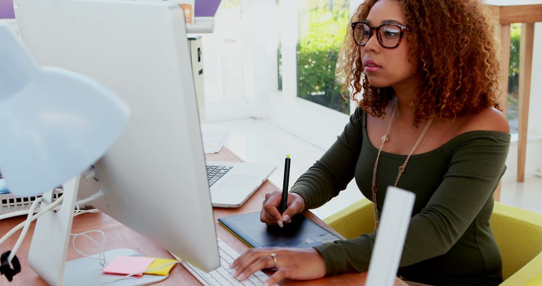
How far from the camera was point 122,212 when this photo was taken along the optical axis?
907 millimetres

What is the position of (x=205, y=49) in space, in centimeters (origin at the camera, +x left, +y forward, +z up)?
(58, 486, 82)

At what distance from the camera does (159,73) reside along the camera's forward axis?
0.62 metres

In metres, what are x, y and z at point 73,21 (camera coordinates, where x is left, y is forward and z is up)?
(0.27, 0.75, 0.17)

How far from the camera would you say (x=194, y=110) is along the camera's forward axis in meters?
0.62

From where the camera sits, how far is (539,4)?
278 cm

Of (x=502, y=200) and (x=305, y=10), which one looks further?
(x=305, y=10)

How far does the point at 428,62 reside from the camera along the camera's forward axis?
128 cm

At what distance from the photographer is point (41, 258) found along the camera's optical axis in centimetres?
92

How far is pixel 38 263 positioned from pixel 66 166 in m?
0.52

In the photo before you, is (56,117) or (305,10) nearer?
(56,117)

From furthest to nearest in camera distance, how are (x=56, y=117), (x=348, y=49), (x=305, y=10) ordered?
1. (x=305, y=10)
2. (x=348, y=49)
3. (x=56, y=117)

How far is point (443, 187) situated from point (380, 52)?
0.35 meters

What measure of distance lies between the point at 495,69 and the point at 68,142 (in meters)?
1.10

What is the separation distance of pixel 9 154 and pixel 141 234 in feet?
1.39

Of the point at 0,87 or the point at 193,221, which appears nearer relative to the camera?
the point at 0,87

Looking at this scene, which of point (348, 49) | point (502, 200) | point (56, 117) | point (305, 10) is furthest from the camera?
point (305, 10)

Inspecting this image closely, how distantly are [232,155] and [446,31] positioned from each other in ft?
2.49

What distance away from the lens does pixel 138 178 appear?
76 centimetres

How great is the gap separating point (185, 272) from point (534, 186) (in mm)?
2825

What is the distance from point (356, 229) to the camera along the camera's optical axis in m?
1.53

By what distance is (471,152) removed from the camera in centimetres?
116

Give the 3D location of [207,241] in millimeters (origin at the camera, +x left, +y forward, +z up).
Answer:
(83, 714, -128)
